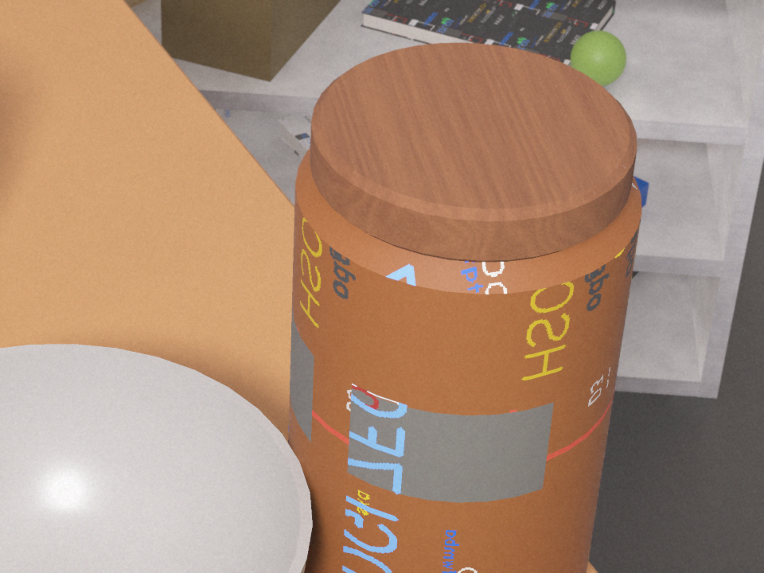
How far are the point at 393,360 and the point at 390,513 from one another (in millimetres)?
49

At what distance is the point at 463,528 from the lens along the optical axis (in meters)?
0.50

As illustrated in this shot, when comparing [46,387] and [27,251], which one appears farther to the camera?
[27,251]

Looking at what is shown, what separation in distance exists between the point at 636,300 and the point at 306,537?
144.1 cm

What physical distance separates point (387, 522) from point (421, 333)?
6.3 cm

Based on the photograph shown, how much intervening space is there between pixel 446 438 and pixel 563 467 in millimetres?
36

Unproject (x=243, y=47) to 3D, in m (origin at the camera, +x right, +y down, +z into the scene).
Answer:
(-0.116, -0.200, 1.668)

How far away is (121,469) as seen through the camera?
565 mm

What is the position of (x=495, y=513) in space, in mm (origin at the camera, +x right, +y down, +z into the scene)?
(28, 57, 501)

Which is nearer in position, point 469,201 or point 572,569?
point 469,201

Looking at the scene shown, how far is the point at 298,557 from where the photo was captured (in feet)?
1.62

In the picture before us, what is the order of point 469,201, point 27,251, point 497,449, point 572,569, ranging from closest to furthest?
point 469,201, point 497,449, point 572,569, point 27,251

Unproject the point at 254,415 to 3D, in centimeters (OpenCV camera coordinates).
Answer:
(-3.4, 3.5, 53.7)

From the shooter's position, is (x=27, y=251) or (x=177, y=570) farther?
(x=27, y=251)

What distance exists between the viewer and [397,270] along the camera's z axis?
1.512 feet

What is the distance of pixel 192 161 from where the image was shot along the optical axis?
0.74 meters

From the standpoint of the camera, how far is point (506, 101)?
48.8cm

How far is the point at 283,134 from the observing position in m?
1.86

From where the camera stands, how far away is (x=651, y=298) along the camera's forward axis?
1921 millimetres

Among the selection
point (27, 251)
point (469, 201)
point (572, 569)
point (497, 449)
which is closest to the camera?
point (469, 201)

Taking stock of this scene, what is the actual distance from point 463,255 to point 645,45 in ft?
4.39

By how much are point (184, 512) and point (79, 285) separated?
0.14m

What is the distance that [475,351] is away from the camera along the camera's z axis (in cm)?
46.8
